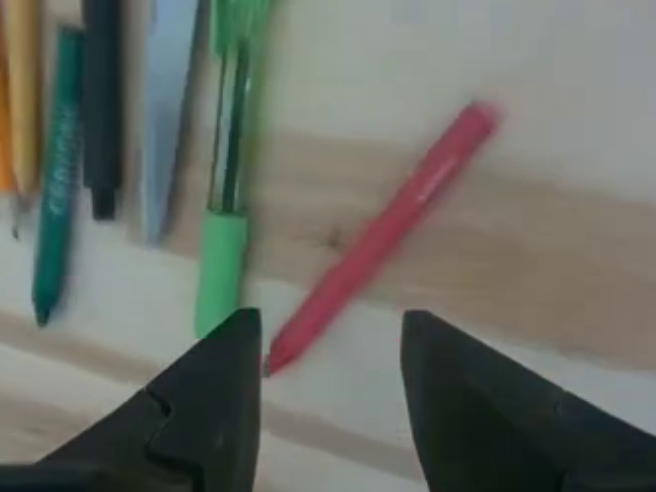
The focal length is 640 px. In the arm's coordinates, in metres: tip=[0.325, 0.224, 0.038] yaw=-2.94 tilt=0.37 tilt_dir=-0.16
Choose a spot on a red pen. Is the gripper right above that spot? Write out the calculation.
Red pen: pixel (379, 235)
Where the gripper would land: (385, 257)
Gap right in the picture ≈ -0.002 m
Gap up in the picture ≈ 0.005 m
Picture right, in the arm's axes = (cos(yaw), sin(yaw)) = (cos(-2.94), sin(-2.94)) = (-0.980, -0.200)
Picture up, in the arm's axes = (-sin(yaw), cos(yaw)) = (0.200, -0.980)
Move = gap right × picture right + gap up × picture up = -0.002 × (-0.980, -0.200) + 0.005 × (0.200, -0.980) = (0.003, -0.004) m
Goal = tip + move = (0.325, 0.224) + (0.003, -0.004) = (0.328, 0.220) m
Distance to move = √(0.003² + (-0.004)²) = 0.005 m
Lined up (within 0.02 m)? 0.005 < 0.02, so yes
